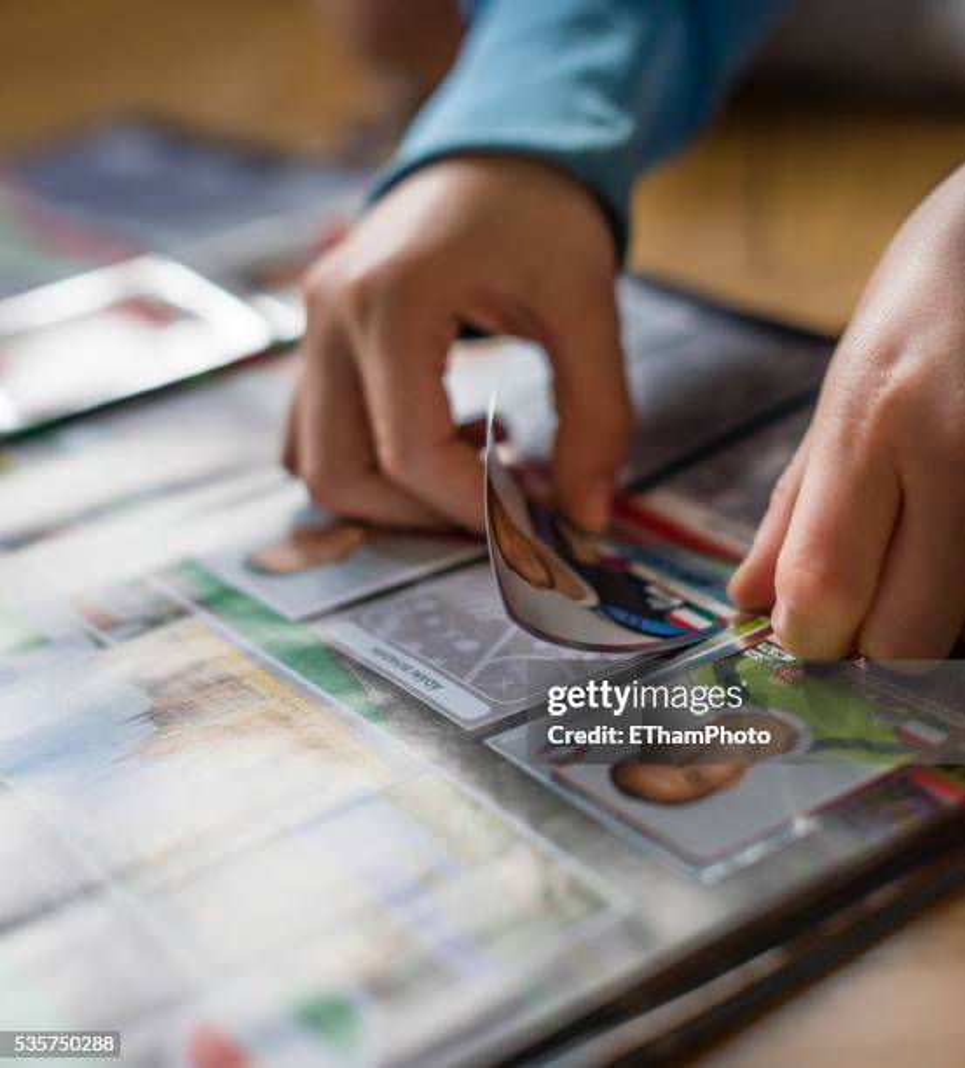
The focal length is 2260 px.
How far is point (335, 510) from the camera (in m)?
0.53
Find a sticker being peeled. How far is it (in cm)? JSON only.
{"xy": [587, 578], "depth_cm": 48.6}
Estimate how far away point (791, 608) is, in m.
0.44
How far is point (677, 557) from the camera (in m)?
0.51
